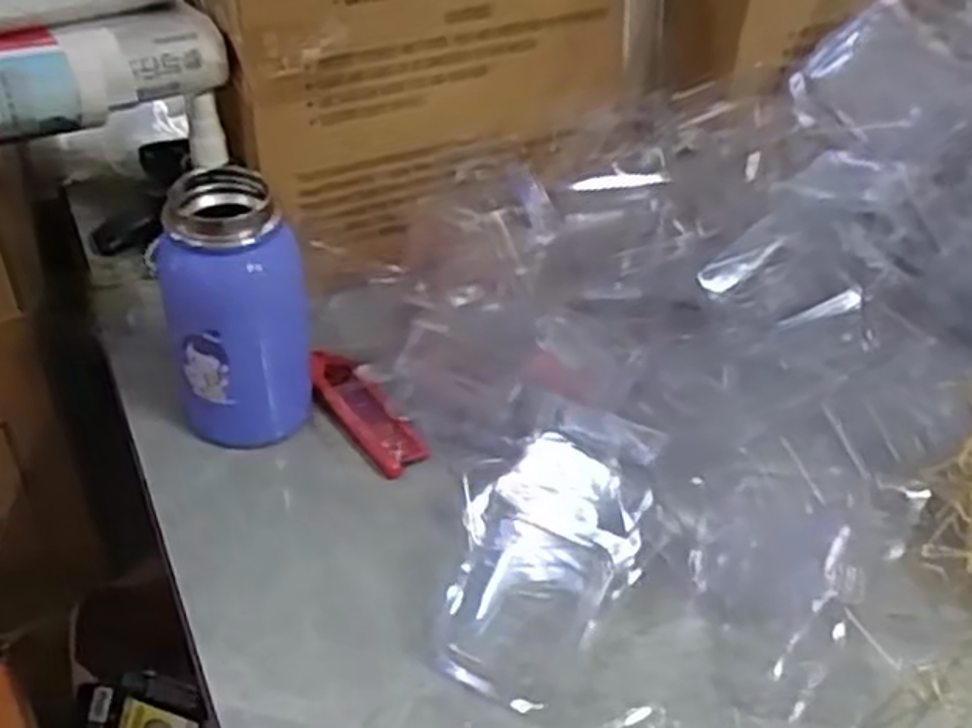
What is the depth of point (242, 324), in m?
0.50
